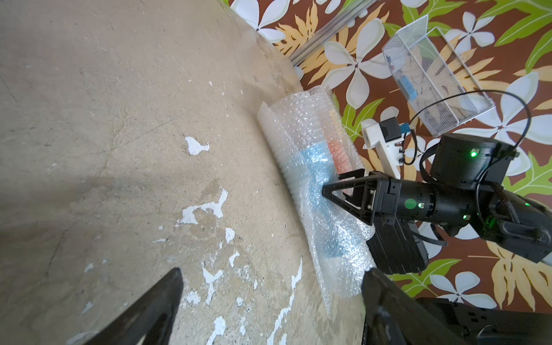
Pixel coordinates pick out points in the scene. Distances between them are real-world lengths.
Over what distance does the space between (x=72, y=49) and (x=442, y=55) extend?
30.75 inches

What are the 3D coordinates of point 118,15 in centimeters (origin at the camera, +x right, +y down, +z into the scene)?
(-15.8, -14.7, 19.5)

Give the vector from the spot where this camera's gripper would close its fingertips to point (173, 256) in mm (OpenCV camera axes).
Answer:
(-81, 14, 60)

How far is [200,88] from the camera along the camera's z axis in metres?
0.25

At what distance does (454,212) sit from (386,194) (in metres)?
0.10

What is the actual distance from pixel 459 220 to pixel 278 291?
0.877 ft

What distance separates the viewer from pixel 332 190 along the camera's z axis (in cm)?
29.4

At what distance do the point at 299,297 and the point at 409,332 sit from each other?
224mm

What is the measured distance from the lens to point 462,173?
24.5 cm

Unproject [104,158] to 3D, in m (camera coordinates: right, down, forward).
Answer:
(-0.125, -0.008, 0.142)

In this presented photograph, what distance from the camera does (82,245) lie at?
117 mm

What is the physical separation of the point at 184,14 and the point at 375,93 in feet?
1.95

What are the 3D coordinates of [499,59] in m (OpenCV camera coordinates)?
(0.574, -0.264, 0.492)

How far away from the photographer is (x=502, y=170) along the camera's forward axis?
0.24 metres

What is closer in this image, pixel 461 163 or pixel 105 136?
pixel 105 136

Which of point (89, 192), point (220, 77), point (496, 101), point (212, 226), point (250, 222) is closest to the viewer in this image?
point (89, 192)

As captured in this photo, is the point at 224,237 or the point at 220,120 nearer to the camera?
the point at 224,237

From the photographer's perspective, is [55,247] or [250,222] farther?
[250,222]

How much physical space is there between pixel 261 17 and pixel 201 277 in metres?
0.62

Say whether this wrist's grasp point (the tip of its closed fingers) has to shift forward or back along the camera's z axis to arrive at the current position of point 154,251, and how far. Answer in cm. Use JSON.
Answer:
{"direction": "forward", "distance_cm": 5.1}

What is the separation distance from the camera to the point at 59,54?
143 mm

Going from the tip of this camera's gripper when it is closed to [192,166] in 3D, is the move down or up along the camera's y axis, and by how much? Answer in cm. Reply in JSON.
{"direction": "up", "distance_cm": 5.5}

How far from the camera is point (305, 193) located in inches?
11.99

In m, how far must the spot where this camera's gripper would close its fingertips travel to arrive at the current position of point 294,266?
0.20

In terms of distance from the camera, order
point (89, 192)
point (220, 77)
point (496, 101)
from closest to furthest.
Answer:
point (89, 192), point (220, 77), point (496, 101)

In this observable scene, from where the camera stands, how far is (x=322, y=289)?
308mm

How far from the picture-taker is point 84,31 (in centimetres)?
16.3
